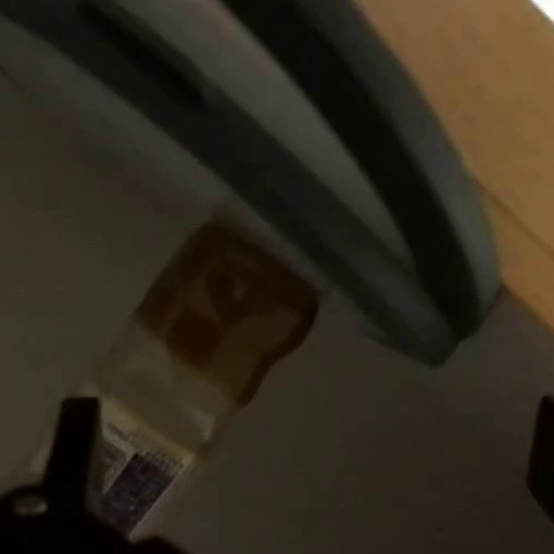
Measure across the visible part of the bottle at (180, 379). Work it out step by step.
True size ≈ 5.6 cm
Opposite edges: (125, 333), (226, 418)
Size in the image = √((226 - 125)² + (418 - 333)²) = 132 px
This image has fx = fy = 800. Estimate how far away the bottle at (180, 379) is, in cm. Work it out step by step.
Depth = focal length × true size / size in the image = 800 × 5.6 / 132 = 33.9 cm
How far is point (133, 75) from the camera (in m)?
0.215
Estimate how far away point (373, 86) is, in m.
0.185
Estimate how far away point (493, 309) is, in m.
0.265
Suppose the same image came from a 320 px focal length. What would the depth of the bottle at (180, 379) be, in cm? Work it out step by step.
Depth = focal length × true size / size in the image = 320 × 5.6 / 132 = 13.6 cm
